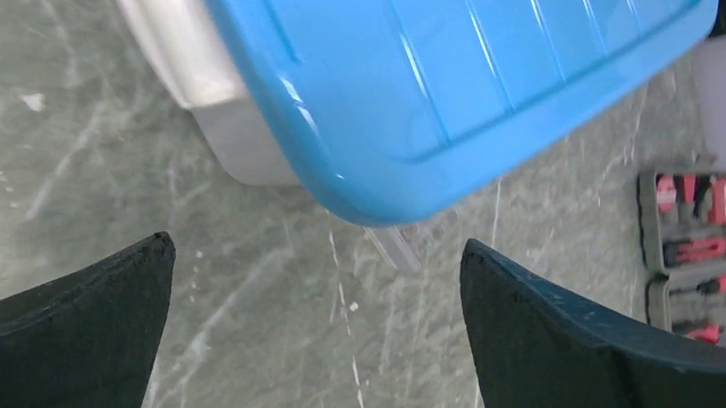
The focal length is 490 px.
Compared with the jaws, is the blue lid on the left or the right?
Right

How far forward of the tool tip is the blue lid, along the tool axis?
92mm

